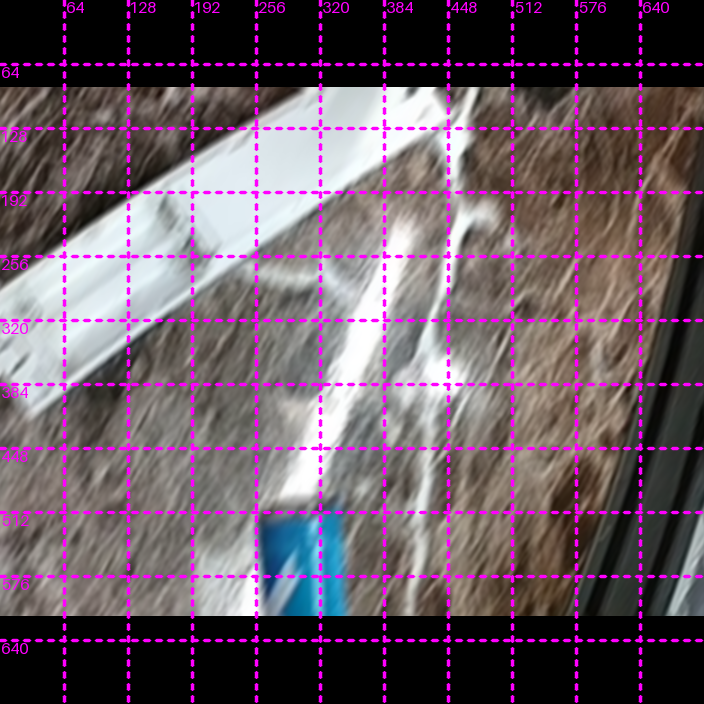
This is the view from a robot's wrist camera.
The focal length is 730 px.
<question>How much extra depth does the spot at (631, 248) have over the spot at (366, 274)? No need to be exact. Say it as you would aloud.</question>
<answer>two inches</answer>
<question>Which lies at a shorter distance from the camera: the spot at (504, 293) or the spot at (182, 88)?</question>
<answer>the spot at (182, 88)</answer>
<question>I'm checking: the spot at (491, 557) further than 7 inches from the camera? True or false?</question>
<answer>true</answer>
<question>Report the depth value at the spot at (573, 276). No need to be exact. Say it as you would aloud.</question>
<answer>ten inches</answer>
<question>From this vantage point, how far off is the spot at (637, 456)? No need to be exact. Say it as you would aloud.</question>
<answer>eleven inches</answer>
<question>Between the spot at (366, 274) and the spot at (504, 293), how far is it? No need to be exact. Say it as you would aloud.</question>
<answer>two inches</answer>
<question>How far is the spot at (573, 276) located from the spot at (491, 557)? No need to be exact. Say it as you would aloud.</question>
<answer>four inches</answer>
